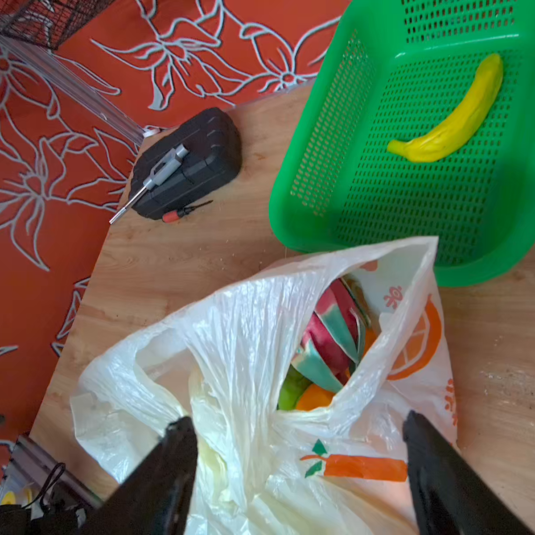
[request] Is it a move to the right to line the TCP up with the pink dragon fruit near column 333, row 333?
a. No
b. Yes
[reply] b.
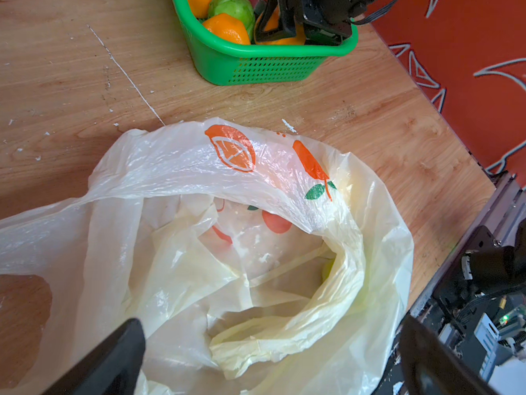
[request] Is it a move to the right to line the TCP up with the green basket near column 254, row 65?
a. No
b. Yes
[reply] a.
